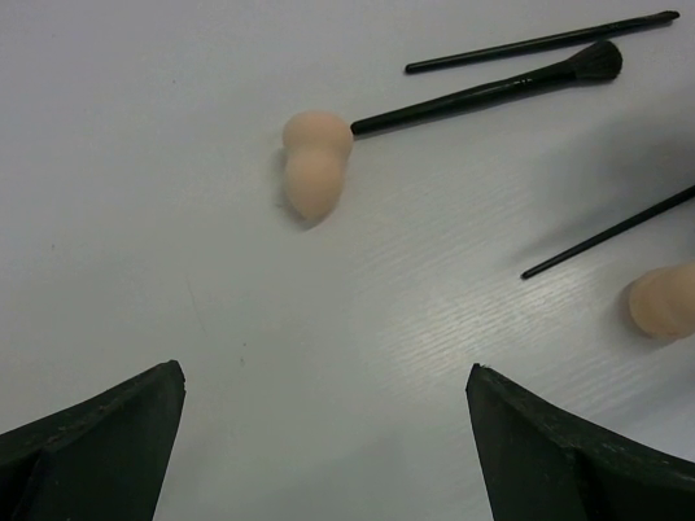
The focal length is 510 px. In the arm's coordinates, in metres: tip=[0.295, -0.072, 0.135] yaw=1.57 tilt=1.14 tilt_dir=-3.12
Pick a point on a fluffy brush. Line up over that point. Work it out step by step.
Fluffy brush: at (498, 90)
Spot straight below the gripper: (345, 410)
Gap right in the picture ≈ 0.095 m
Gap up in the picture ≈ 0.187 m
Picture right, in the arm's axes = (cos(yaw), sin(yaw)) = (cos(1.57), sin(1.57)) = (0.001, 1.000)
Picture up, in the arm's axes = (-sin(yaw), cos(yaw)) = (-1.000, 0.001)
Move = gap right × picture right + gap up × picture up = 0.095 × (0.001, 1.000) + 0.187 × (-1.000, 0.001) = (-0.187, 0.095) m
Target = tip + move = (0.295, -0.072) + (-0.187, 0.095) = (0.108, 0.023) m
Length of the move = √((-0.187)² + 0.095²) = 0.210 m
Lined up already (within 0.02 m)? 0.210 ≥ 0.02, so no
